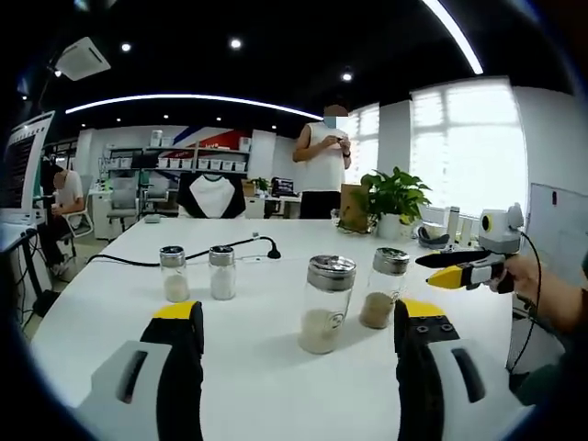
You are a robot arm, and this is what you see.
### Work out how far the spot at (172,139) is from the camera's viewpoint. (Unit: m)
Roughly 3.916 metres.

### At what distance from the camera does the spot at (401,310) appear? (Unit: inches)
Estimated at 3.4 inches.

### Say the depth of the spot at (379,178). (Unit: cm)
The camera is 89.7 centimetres from the spot at (379,178).

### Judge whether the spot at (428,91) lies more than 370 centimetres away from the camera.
No.

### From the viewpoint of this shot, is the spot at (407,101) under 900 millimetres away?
No.

